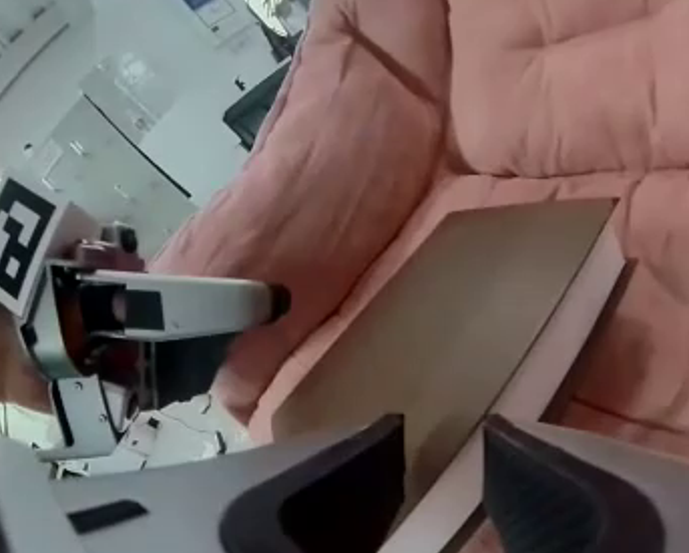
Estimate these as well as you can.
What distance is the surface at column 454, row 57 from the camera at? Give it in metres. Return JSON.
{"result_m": 0.29}
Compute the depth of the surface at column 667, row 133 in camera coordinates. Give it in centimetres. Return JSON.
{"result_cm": 13}
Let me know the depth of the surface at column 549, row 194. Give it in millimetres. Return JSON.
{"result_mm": 227}
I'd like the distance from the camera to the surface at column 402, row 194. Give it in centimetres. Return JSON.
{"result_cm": 33}
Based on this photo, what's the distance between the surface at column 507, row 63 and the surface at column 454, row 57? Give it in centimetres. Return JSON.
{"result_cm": 7}
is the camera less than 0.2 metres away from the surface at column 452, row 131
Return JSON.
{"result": false}
